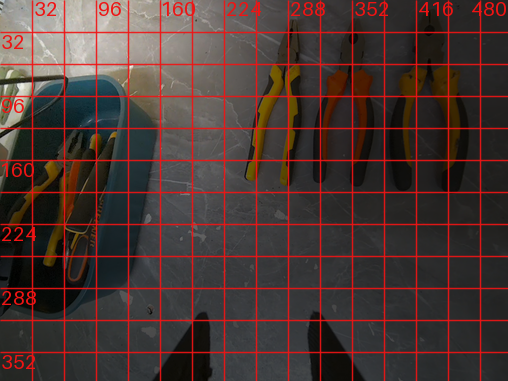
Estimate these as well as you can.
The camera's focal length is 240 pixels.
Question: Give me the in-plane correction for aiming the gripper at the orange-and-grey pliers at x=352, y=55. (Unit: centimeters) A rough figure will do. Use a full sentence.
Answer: The gripper is lined up with the orange-and-grey pliers at x=352, y=55 once it moves 10 centimetres to the right and 10 centimetres up.

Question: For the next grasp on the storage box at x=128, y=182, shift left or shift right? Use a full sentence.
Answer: From the hand's current position, the storage box at x=128, y=182 is to the left.

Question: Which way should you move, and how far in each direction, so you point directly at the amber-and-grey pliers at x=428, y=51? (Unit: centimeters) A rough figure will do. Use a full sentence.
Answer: For a straight-on approach to the amber-and-grey pliers at x=428, y=51, shift the end effector 16 centimetres to the right and 10 centimetres up.

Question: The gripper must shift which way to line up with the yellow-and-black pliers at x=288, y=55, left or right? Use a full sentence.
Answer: The side of the gripper that the yellow-and-black pliers at x=288, y=55 is on is the right.

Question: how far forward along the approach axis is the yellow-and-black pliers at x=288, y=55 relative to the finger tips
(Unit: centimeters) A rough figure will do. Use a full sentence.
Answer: Measured along the approach axis, the fingertips are short of the yellow-and-black pliers at x=288, y=55 by 24 centimetres.

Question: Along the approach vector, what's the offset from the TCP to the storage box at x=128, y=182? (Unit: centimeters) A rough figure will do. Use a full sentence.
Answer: To be level with the storage box at x=128, y=182, the gripper must still advance 18 centimetres.

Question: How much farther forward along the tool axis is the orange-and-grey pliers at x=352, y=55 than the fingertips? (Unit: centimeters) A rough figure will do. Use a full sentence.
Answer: Measured along the approach axis, the fingertips are short of the orange-and-grey pliers at x=352, y=55 by 22 centimetres.

